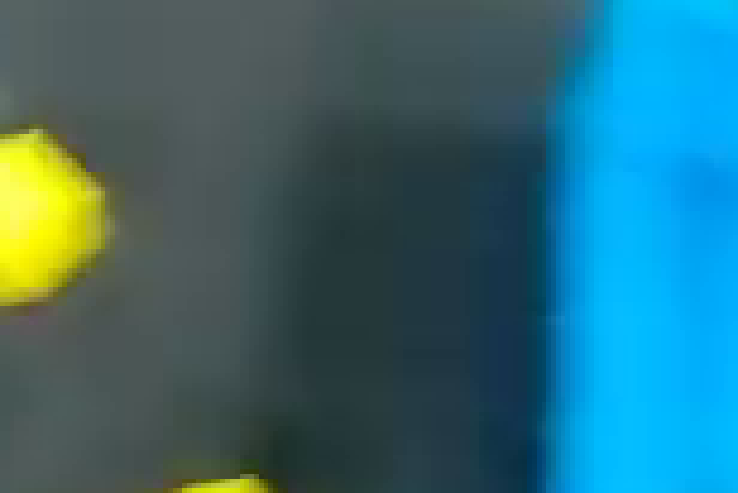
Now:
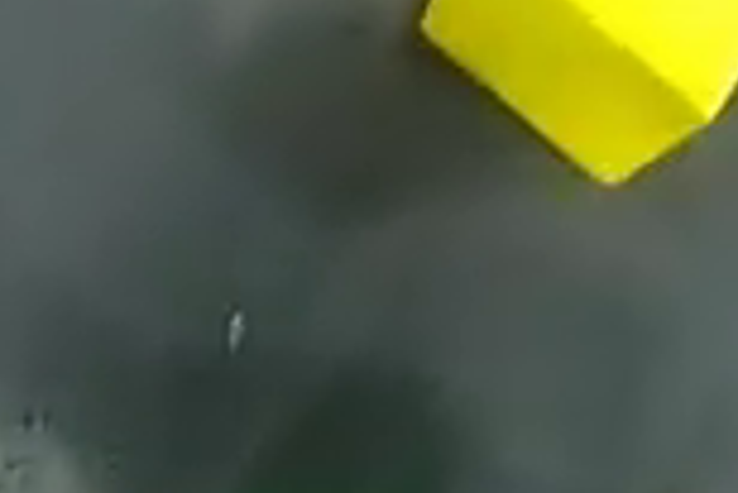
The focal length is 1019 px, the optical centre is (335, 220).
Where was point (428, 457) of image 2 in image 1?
out of view
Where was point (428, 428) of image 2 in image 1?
out of view
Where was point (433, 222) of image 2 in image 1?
out of view
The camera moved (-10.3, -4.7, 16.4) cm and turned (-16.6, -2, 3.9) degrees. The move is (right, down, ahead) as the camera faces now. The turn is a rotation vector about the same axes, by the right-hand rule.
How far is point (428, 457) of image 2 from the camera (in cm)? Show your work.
In image 1: out of view, so can't triangulate
Depth ~ 10.8 cm
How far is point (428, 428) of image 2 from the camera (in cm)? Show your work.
In image 1: out of view, so can't triangulate
Depth ~ 10.8 cm
